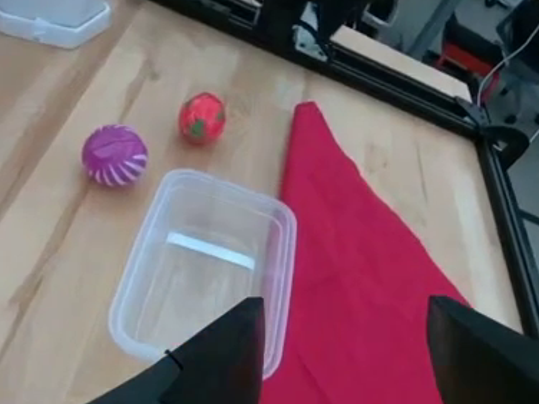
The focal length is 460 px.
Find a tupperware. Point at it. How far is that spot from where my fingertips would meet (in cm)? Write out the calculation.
Where the fingertips would meet: pixel (344, 315), depth: about 10.9 cm
Tupperware: pixel (204, 274), depth: about 40.6 cm
Forward = object depth - fingertip depth = 40.6 - 10.9 = 29.7 cm
Right of the fingertips: about -9.4 cm
Down from the fingertips: about 1.4 cm
Total distance = sqrt(forward^2 + right^2 + down^2) = sqrt(29.7^2 + (-9.4)^2 + 1.4^2) = 31.2 cm
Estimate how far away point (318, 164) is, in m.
0.545
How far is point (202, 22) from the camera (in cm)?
63.6
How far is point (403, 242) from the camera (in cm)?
53.0
